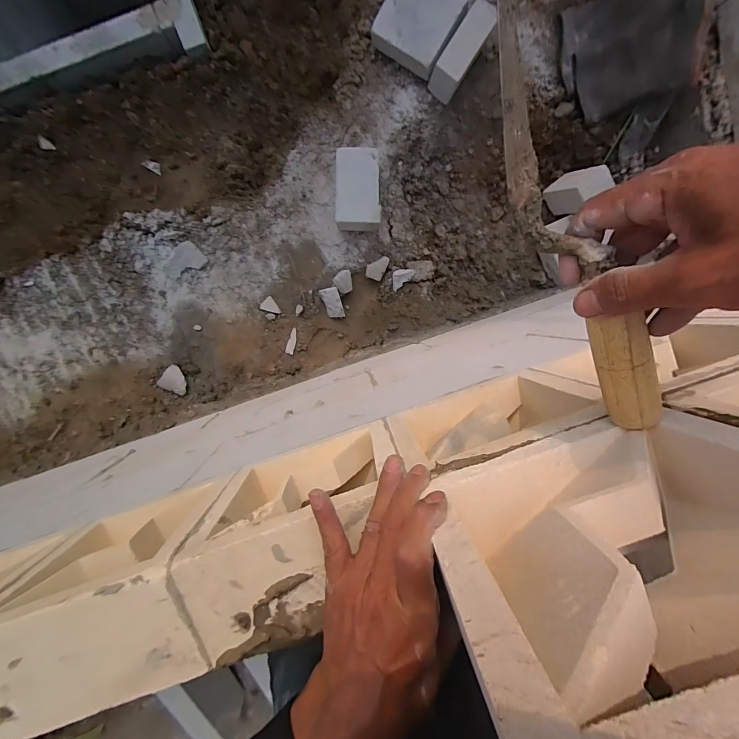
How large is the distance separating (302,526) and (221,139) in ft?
3.921

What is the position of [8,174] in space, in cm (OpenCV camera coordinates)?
(-103.8, -56.0, 104.8)

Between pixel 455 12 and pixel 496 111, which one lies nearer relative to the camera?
pixel 455 12

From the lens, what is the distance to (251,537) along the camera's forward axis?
280 millimetres

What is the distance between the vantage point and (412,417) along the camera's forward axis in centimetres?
43.4

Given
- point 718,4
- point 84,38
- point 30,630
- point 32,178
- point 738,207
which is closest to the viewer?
point 738,207

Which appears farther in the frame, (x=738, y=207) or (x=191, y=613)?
(x=191, y=613)

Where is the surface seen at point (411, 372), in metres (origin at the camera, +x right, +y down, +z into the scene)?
(0.079, 0.005, 0.687)

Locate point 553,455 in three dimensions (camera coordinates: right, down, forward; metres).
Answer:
(0.132, 0.062, 0.262)

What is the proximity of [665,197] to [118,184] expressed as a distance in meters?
1.351

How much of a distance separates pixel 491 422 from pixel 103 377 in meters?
1.028

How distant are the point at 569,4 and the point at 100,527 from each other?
145.1cm

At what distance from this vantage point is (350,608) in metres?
0.235

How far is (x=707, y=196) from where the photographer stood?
0.499 ft

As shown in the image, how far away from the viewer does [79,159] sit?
3.442 ft

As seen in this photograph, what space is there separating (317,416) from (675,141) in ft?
4.191

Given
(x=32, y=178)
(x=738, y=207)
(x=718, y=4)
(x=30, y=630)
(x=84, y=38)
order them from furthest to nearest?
(x=32, y=178) > (x=84, y=38) > (x=718, y=4) > (x=30, y=630) > (x=738, y=207)

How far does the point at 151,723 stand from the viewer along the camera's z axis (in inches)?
54.98

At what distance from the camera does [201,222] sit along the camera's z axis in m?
0.952

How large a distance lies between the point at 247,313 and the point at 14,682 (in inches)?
33.28

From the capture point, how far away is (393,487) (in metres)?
0.264

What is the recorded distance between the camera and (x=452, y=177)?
3.473 feet
